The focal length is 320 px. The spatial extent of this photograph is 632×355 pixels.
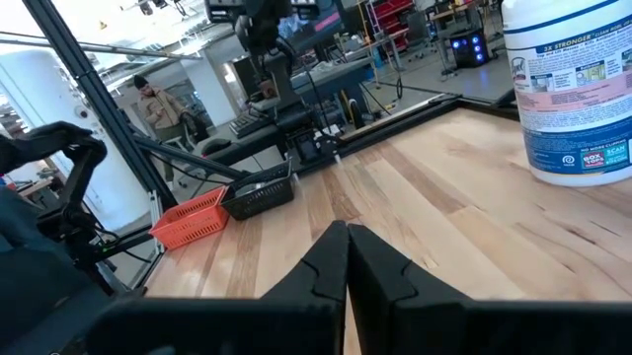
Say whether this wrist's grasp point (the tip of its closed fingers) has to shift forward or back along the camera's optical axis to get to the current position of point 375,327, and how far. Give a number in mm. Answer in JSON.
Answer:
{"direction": "back", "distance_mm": 40}

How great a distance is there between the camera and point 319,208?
565 mm

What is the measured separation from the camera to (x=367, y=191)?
548mm

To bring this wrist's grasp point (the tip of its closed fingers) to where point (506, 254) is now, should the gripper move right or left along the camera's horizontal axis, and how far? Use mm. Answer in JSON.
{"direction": "right", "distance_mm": 173}

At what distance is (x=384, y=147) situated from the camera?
27.84 inches

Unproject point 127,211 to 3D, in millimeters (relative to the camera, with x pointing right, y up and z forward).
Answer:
(-2342, -399, 3934)

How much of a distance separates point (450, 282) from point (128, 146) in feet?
2.26

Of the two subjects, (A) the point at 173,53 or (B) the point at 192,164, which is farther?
(A) the point at 173,53

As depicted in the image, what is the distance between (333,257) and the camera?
0.249ft

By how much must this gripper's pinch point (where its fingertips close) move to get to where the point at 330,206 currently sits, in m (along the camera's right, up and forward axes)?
(0.011, -0.029, 0.447)

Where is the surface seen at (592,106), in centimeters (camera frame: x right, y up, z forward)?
(26.7, 7.0, 30.8)

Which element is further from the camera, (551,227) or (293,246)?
(293,246)

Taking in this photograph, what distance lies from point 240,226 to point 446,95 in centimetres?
59.7

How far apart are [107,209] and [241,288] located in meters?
4.16

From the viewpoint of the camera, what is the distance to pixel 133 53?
417.3cm

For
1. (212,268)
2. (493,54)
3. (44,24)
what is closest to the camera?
(212,268)

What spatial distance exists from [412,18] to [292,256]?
4.75m

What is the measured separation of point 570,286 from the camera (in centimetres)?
25.6

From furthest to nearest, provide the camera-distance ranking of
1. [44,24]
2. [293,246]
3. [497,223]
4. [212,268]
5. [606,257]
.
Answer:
[44,24]
[212,268]
[293,246]
[497,223]
[606,257]

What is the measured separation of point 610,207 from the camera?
12.24 inches

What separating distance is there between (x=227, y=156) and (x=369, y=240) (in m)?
1.07

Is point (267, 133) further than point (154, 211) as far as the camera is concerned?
Yes

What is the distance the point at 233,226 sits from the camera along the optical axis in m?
0.64

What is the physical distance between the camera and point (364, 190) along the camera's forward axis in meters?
0.56

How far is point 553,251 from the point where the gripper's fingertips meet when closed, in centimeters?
28.0

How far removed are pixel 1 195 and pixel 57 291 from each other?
0.91 metres

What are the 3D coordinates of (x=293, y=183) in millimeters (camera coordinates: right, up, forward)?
(-51, -10, 691)
